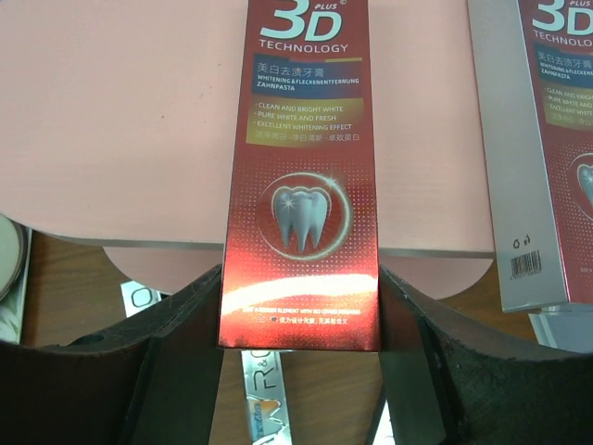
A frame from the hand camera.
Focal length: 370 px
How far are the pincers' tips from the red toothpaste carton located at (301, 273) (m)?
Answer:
0.018 metres
